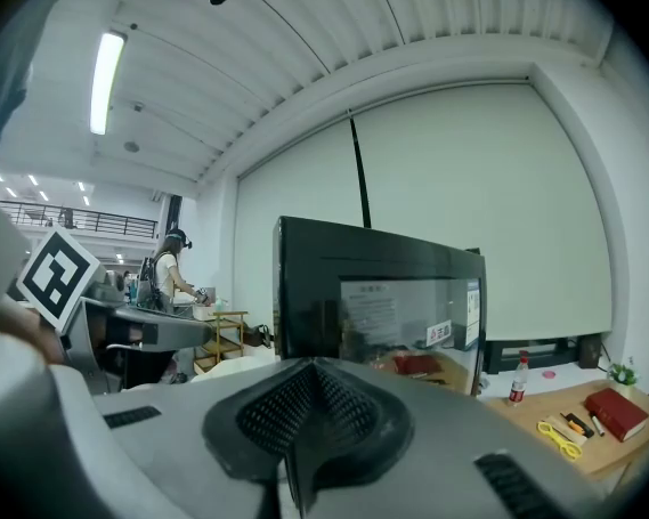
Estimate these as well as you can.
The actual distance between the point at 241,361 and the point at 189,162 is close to two hundred sixty-nine centimetres.
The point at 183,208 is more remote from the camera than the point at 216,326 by one hundred fifty-nine centimetres.
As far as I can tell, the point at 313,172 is one hundred forty-eight centimetres from the camera.
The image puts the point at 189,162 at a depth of one hundred ninety-three centimetres.
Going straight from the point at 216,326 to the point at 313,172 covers one hundred sixty-two centimetres.
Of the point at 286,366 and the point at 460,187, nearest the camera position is the point at 286,366.
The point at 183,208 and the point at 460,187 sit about four hundred twenty-seven centimetres from each other.
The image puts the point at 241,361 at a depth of one hundred nineteen centimetres.
